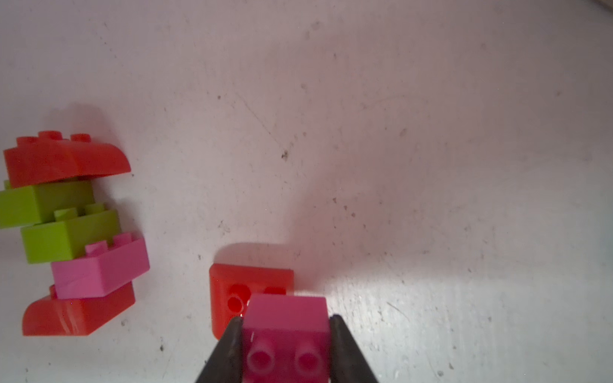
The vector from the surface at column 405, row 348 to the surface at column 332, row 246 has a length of 0.06 metres.
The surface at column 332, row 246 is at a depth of 0.14 metres.
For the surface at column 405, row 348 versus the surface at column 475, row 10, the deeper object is the surface at column 405, row 348.
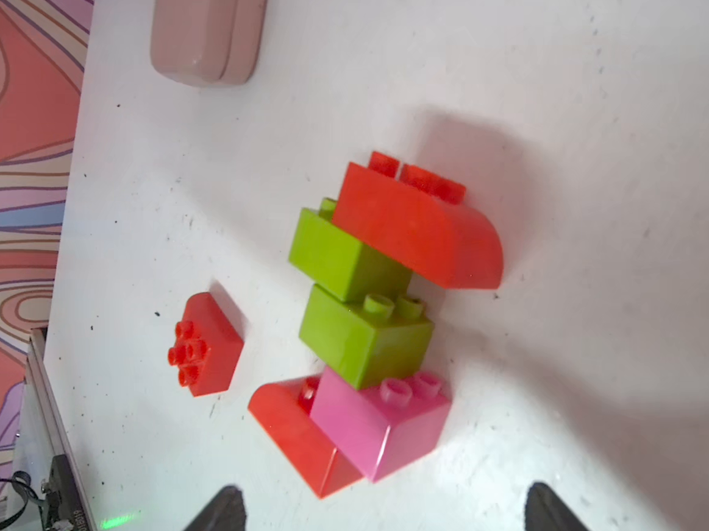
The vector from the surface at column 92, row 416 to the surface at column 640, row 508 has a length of 0.45 metres.
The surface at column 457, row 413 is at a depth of 0.14 metres.
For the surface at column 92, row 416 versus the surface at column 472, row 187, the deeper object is the surface at column 92, row 416.
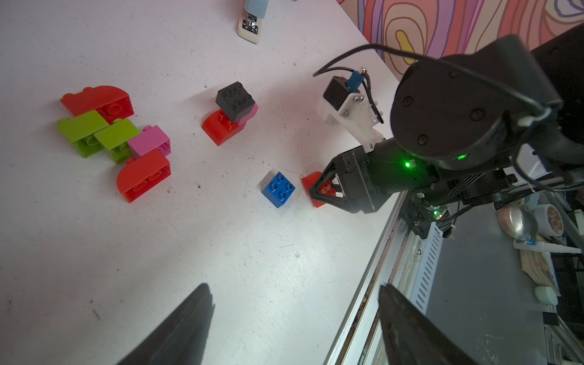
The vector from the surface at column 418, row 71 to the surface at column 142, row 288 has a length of 0.29 metres.
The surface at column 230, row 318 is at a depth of 0.21 metres.
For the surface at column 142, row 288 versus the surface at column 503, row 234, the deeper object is the surface at column 503, row 234.
